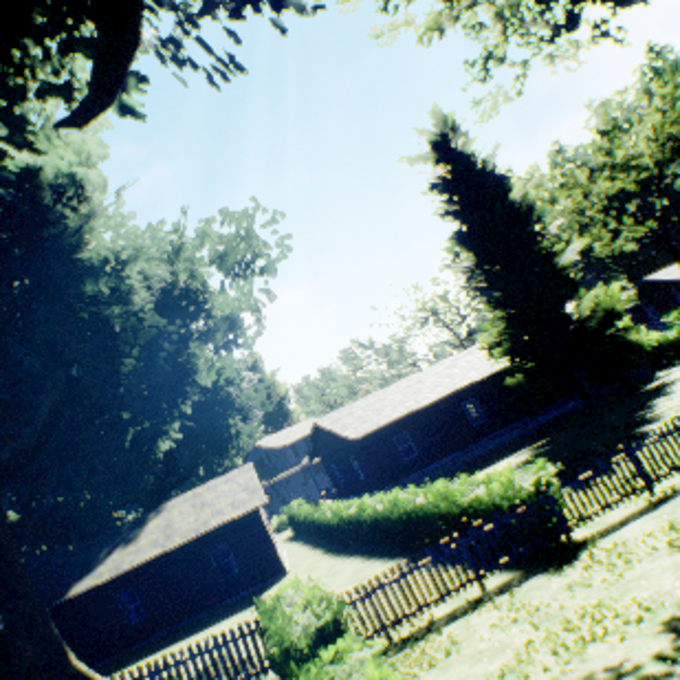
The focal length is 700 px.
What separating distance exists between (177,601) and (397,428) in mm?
17286

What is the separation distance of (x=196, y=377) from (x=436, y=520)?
15251 millimetres

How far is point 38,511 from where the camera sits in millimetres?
51662

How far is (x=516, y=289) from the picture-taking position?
143 feet

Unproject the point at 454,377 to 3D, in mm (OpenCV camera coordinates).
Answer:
(6951, 2507, 46741)

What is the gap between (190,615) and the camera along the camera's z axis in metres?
33.1

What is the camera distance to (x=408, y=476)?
4326cm

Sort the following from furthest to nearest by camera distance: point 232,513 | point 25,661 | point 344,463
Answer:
point 344,463, point 232,513, point 25,661

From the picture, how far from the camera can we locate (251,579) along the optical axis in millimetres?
33689

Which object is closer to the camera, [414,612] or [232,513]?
[414,612]

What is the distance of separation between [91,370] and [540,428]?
31.2m

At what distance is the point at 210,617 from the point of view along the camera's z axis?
31657 millimetres

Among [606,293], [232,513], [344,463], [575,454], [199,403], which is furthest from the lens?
[199,403]

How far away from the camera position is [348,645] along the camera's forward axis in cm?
1026

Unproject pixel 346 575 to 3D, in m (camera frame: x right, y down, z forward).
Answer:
(0.09, 8.90, 26.59)

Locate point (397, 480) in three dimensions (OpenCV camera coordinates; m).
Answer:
(3.13, 8.55, 43.12)

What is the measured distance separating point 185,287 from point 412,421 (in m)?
18.9

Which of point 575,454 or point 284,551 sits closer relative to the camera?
point 575,454

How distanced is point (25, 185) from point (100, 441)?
37.8 feet

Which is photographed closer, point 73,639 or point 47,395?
point 47,395

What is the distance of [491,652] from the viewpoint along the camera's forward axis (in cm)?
1280

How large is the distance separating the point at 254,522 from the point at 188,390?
7431 mm

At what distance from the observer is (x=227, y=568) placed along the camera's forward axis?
141 feet
